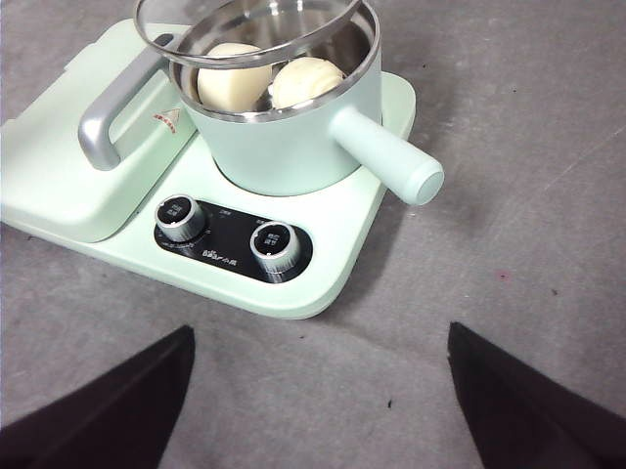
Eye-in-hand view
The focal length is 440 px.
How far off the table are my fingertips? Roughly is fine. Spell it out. Twenty centimetres
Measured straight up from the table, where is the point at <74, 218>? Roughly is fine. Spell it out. Eight centimetres
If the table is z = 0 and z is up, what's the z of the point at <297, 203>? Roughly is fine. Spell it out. Five centimetres
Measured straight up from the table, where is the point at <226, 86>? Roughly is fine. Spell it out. Twelve centimetres
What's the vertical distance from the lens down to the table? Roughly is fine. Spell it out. Thirty-two centimetres
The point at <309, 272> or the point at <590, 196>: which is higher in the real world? The point at <309, 272>
